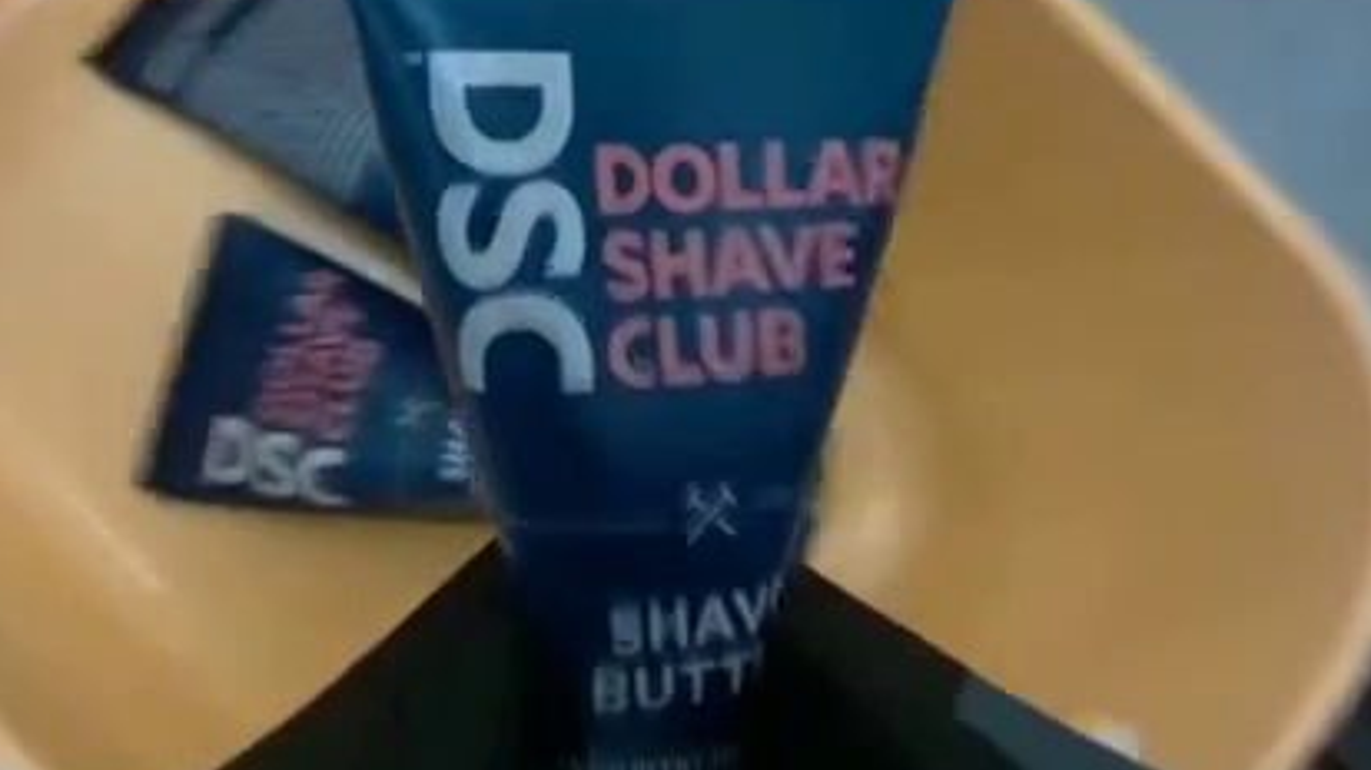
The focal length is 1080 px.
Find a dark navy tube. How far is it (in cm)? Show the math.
Location: (310, 423)
Endpoints: (306, 508), (373, 282)
Span in the image = sqrt((373 - 306)^2 + (508 - 282)^2) = 236 px
Actual span ≈ 3.6 cm
Depth = focal length * actual span / span in the image = 1080 * 3.6 / 236 = 16.5 cm
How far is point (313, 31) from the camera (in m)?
0.167
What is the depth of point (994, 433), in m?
0.165
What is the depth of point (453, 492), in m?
0.159
